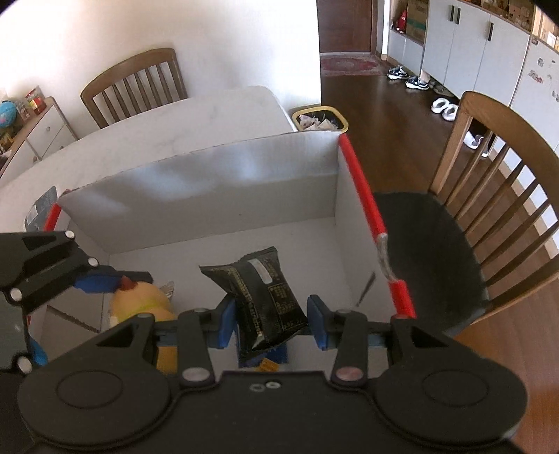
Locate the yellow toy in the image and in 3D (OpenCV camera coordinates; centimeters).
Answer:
(143,300), at (-8.1, 3.8, 14.4)

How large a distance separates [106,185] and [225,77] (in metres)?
1.055

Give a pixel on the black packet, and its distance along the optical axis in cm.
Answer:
(266, 293), 13.9 cm

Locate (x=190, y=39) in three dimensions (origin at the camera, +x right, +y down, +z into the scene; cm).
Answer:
(-34.3, -83.0, 80.8)

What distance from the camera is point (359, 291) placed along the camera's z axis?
19.5 centimetres

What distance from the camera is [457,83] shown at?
132.4 centimetres

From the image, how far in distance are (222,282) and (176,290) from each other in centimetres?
12.7

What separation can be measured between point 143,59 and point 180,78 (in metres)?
0.191

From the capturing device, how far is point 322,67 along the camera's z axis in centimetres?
206.1

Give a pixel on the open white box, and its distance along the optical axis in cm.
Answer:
(217,181), 21.2 cm

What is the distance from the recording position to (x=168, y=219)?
0.244 metres

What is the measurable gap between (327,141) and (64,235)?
20.2 cm

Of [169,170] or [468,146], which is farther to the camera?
[468,146]

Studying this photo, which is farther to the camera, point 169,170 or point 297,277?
point 297,277

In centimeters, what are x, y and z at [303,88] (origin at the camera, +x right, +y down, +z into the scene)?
(14.5, -72.4, 110.3)

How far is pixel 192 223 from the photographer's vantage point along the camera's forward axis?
25.3 centimetres

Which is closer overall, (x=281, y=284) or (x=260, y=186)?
(x=281, y=284)

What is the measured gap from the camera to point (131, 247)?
0.889 feet

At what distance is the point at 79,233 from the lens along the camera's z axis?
0.225 meters

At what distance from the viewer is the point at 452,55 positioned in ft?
3.995
